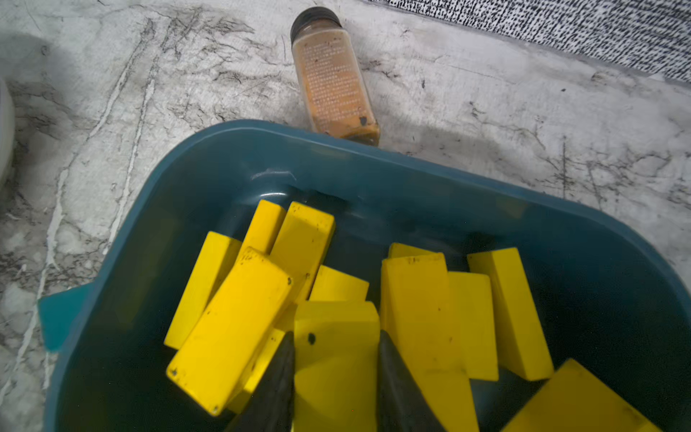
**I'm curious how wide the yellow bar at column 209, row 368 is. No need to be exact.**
0.03 m

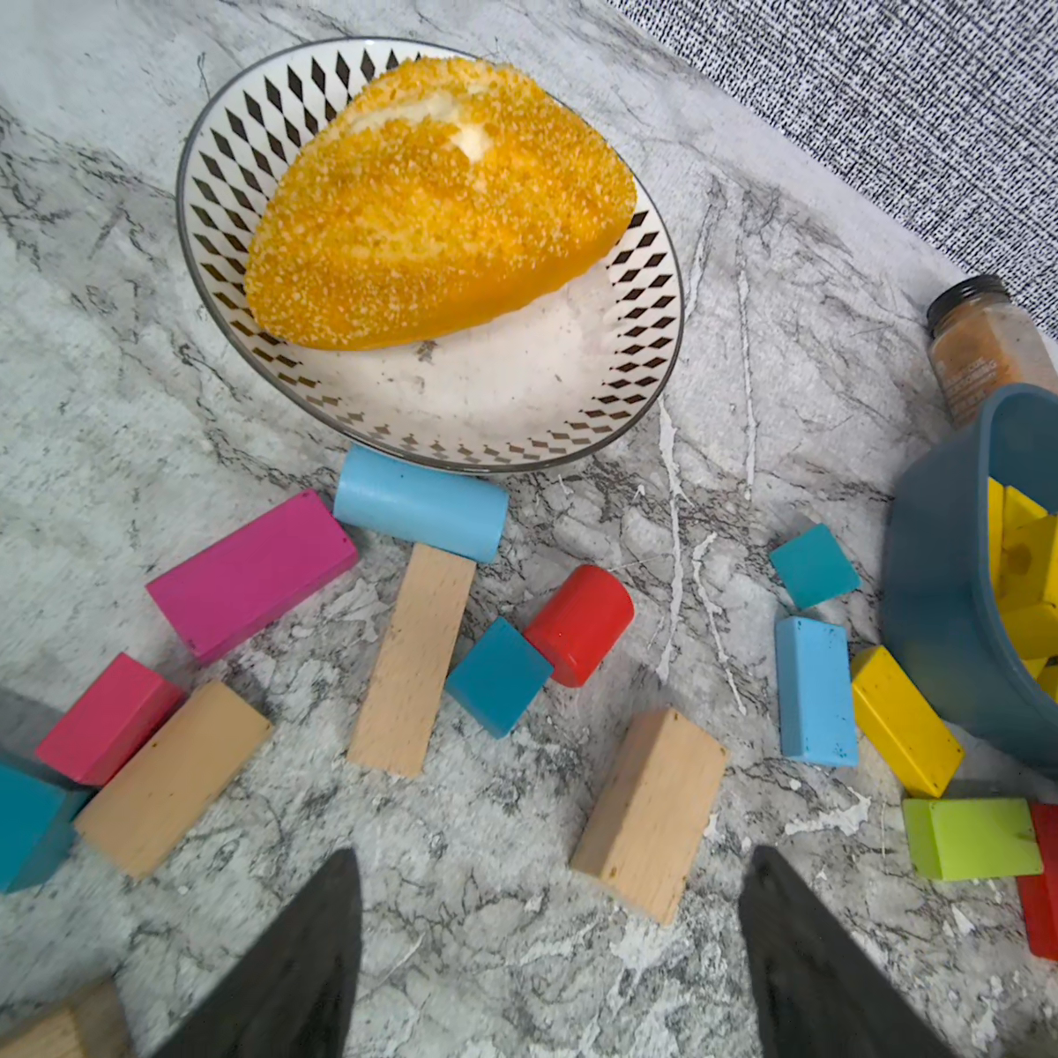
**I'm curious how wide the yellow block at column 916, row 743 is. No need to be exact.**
0.03 m

